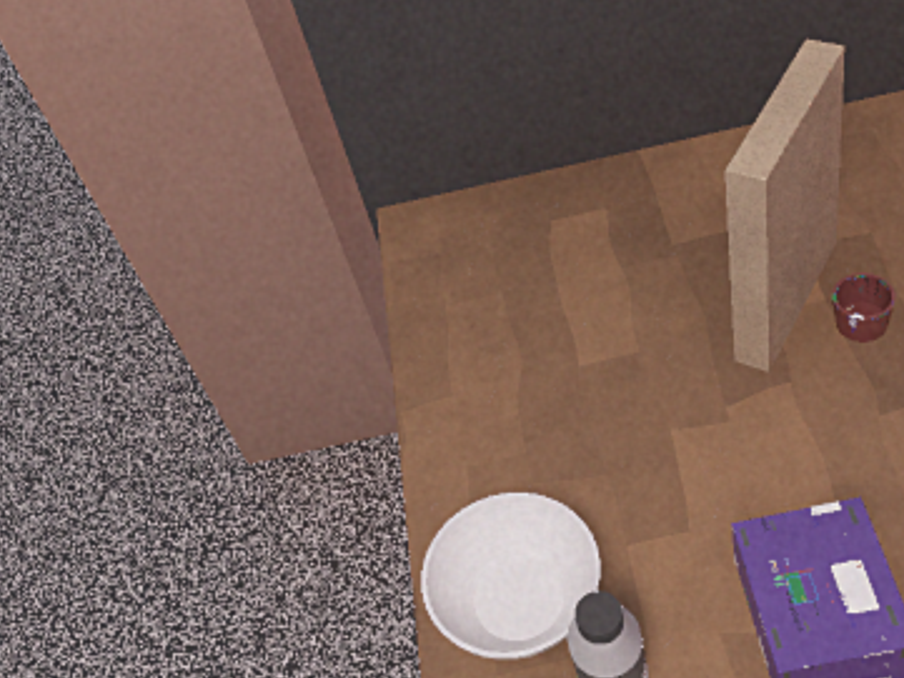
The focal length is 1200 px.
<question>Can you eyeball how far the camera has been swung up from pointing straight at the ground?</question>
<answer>41°</answer>
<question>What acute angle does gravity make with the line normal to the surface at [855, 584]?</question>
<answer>0°</answer>
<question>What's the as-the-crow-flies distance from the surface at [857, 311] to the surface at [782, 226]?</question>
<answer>155mm</answer>
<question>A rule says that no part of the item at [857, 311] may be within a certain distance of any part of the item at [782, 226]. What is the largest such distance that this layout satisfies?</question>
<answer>25mm</answer>
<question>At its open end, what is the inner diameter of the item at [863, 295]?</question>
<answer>43mm</answer>
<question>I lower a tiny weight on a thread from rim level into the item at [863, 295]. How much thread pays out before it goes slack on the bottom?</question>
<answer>30mm</answer>
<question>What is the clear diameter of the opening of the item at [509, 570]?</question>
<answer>122mm</answer>
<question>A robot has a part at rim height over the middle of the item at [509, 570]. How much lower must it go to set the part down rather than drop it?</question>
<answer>41mm</answer>
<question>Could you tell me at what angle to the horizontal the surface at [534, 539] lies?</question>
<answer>48°</answer>
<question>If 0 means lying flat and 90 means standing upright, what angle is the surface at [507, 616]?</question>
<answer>0°</answer>
